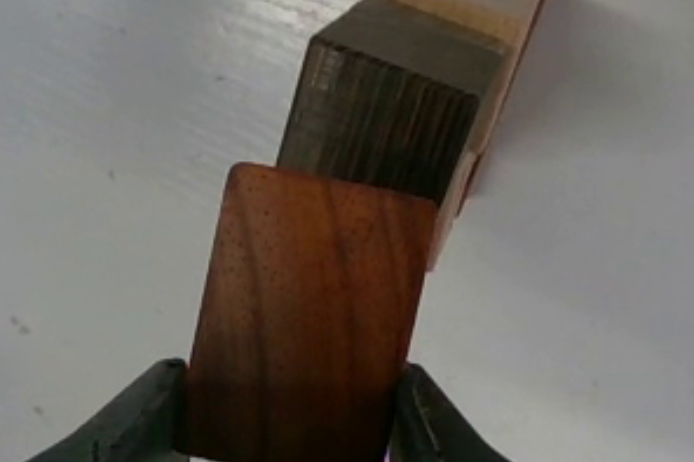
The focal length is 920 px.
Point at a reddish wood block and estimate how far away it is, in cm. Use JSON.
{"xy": [320, 256], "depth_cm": 12.9}
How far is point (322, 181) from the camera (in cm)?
12.8
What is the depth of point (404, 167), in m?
0.15
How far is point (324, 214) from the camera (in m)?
0.13
